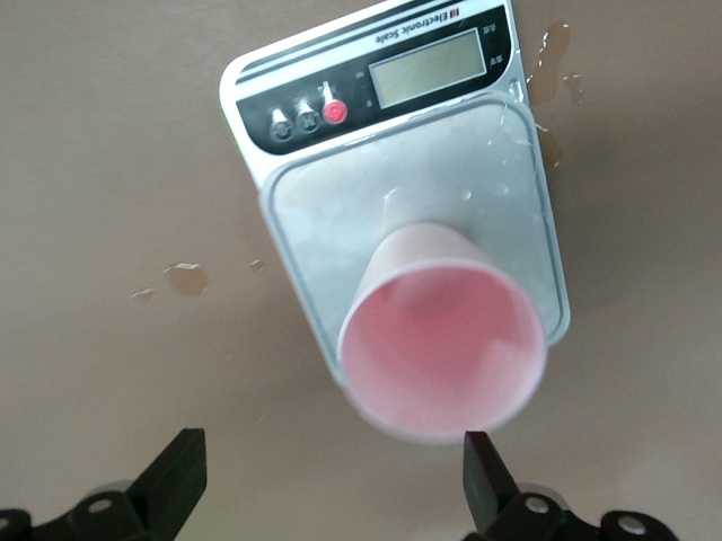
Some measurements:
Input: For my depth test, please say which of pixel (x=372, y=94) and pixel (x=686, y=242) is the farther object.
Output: It's pixel (x=686, y=242).
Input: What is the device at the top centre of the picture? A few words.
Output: a white electronic scale
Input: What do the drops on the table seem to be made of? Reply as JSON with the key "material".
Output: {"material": "clear liquid, probably water"}
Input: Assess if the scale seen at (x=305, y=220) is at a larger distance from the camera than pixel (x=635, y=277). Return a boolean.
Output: false
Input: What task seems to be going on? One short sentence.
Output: A gripper seems to be placing a cup on an electronic scale or picking it up from there.
